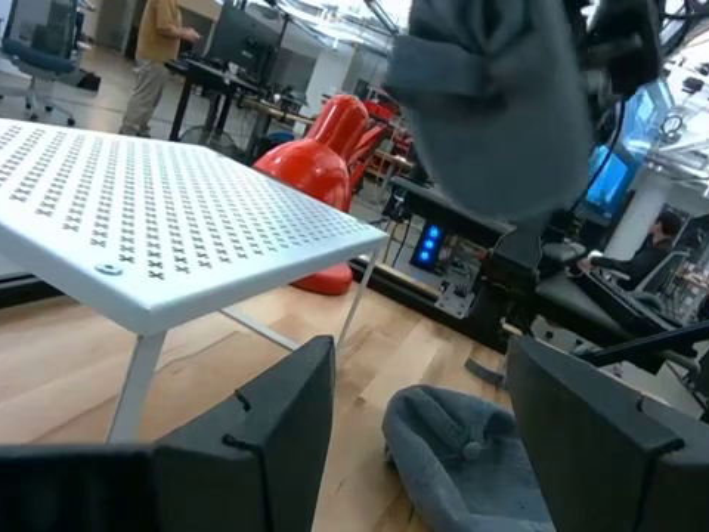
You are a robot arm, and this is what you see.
Q: What is the depth value of the spot at 115,220?
A: 9.4 inches
Q: What is the depth value of the spot at 209,254?
A: 9.6 inches
Q: What is the depth value of the spot at 508,318?
A: 29.9 inches
